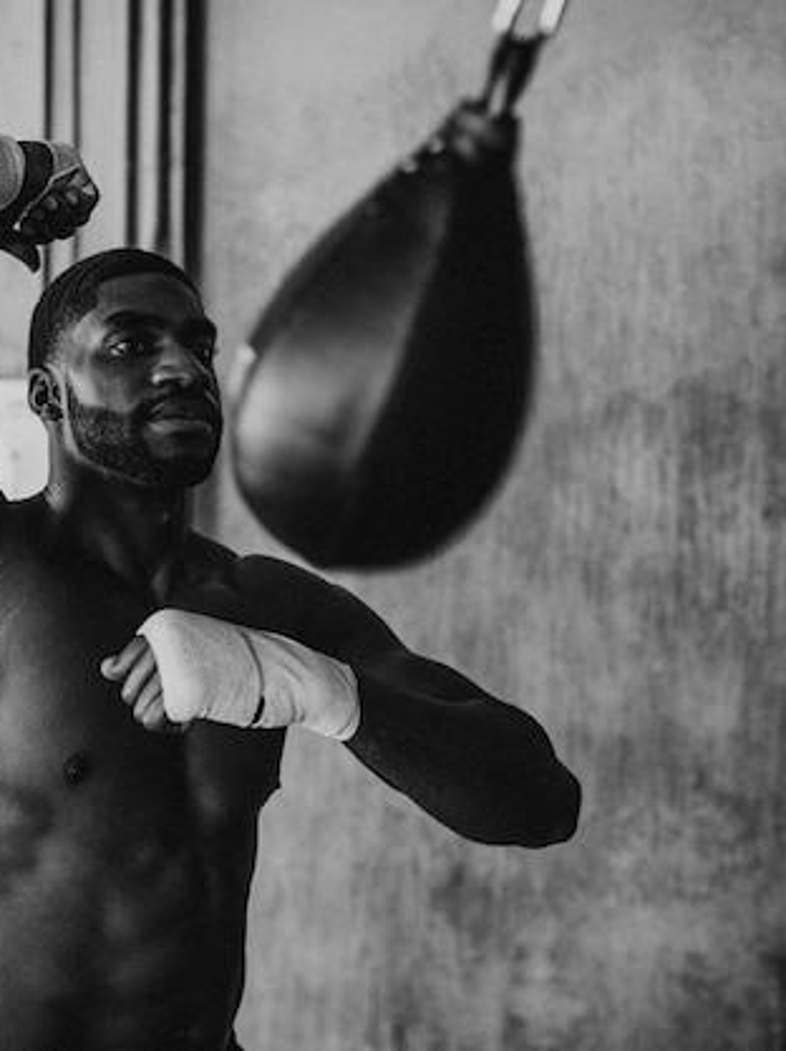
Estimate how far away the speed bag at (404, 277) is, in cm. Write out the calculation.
Edge pixels: (498, 0), (449, 542)
True span ≈ 38.7 cm
Apparent span = √((498 − 449)² + (542 − 0)²) = 544 px
Focal length ≈ 1190 px
Distance = focal length × true span ÷ apparent span = 1190 × 38.7 ÷ 544 = 84.7 cm
